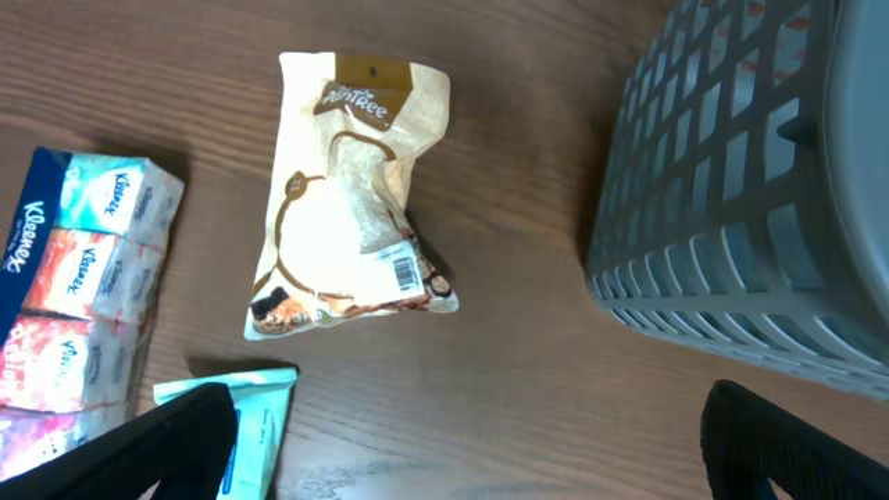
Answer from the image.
As viewed by the camera, the Kleenex pack sits, relative to the gripper fingers, on the left.
Horizontal centring requires the teal packet at (x=257, y=415) to move toward the right.
Vertical direction in the photo, the teal packet at (x=257, y=415) to the cream-and-brown snack packet at (x=353, y=209): up.
The gripper lines up with the cream-and-brown snack packet at (x=353, y=209) by moving to the left.
Toward the Kleenex pack, the teal packet at (x=257, y=415) must move in the image in this vertical direction: up.
